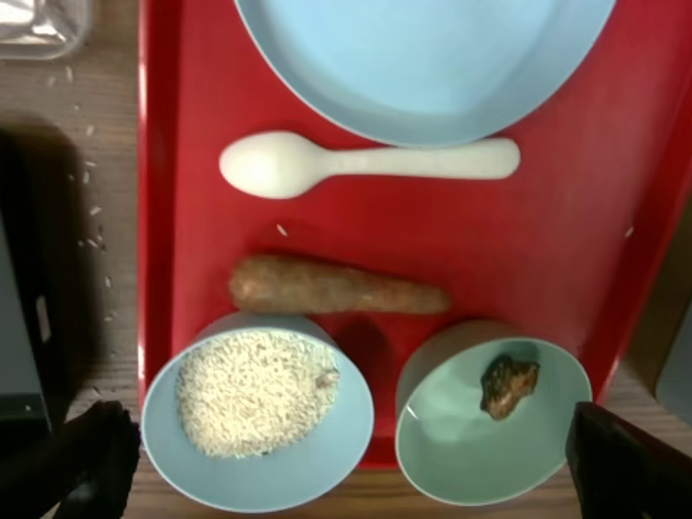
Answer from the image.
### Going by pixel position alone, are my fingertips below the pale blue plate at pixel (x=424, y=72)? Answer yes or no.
Yes.

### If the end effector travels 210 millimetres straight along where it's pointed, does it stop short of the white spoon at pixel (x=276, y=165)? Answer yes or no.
no

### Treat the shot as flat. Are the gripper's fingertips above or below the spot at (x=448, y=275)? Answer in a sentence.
The gripper's fingertips appear below the spot at (x=448, y=275) in the shot.

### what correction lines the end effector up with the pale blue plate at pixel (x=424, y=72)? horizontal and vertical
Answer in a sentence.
To point right at the pale blue plate at pixel (x=424, y=72), I need to shift 37 millimetres right and 54 millimetres up.

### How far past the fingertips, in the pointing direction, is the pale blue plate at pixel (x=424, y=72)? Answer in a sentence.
Along where the gripper points, the separation between its tips and the pale blue plate at pixel (x=424, y=72) is 182 millimetres.

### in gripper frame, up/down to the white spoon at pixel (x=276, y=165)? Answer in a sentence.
Viewed through the wrist-mounted camera, the white spoon at pixel (x=276, y=165) is displaced vertically from the gripper's boresight by 12 millimetres up.

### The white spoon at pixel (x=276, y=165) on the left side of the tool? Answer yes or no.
yes

